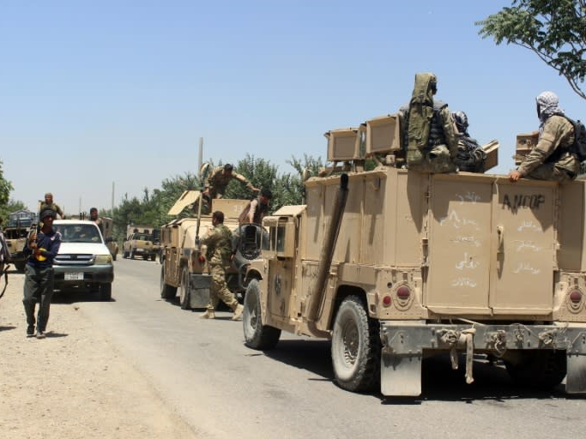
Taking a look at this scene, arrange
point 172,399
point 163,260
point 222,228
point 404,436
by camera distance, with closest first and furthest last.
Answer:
point 404,436 < point 172,399 < point 222,228 < point 163,260

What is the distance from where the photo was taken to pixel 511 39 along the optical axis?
20.6m

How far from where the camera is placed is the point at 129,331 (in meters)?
13.8

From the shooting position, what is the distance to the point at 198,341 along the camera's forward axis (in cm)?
1265

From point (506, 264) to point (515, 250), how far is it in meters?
0.18

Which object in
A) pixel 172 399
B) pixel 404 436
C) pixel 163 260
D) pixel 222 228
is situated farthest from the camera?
pixel 163 260

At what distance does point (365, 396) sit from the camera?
8410 mm

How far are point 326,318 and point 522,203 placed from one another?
257 cm

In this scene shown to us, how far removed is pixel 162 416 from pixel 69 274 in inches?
490

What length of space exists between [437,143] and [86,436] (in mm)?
4384

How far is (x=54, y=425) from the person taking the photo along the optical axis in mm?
6828

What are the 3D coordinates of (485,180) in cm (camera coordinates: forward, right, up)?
(849, 202, 41)

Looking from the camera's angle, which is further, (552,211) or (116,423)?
(552,211)

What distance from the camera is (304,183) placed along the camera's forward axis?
34.9 ft

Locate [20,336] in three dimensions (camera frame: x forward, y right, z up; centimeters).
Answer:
(1274, -429, -184)

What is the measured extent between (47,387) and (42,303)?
169 inches

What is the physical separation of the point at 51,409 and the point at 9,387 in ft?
4.14

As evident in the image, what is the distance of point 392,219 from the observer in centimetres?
813

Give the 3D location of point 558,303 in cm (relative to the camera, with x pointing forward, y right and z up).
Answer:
(866, 285, -91)

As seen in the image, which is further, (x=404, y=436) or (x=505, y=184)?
(x=505, y=184)

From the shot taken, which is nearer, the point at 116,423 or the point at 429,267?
the point at 116,423

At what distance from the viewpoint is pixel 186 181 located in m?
63.0

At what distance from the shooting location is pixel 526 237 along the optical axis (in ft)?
28.3
